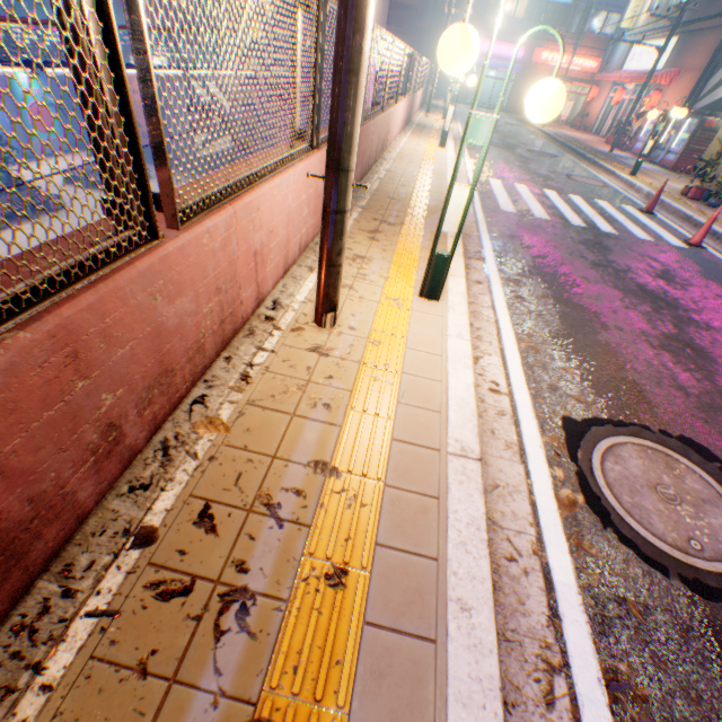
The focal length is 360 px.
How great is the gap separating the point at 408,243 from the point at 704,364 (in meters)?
3.79

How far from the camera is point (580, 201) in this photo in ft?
32.4

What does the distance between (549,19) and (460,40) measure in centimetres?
4733

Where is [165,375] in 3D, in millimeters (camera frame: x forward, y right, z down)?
(2061, -1117, 80)

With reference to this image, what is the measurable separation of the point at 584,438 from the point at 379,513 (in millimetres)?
1989

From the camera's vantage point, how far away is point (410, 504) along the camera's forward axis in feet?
6.70

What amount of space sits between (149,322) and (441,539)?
1.88 m

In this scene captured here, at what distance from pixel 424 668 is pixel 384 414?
1379 millimetres

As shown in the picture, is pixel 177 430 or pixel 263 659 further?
pixel 177 430

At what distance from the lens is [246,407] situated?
7.91ft

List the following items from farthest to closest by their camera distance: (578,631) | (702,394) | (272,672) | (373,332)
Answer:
(702,394), (373,332), (578,631), (272,672)

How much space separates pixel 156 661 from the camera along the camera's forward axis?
1.39m

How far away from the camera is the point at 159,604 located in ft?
5.02

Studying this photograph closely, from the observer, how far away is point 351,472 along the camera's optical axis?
2146mm

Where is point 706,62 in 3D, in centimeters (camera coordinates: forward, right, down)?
(1620, 1552, -1339)

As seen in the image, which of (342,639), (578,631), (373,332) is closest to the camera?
(342,639)

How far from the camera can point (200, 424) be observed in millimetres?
2238

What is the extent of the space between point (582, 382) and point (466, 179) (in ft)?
26.8

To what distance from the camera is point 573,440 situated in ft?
9.54

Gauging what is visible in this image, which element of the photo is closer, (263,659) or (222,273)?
(263,659)

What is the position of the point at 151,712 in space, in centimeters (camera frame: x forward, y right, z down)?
(129, -75, 125)

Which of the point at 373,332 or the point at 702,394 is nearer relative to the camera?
the point at 373,332

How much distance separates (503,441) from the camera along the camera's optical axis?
277 centimetres
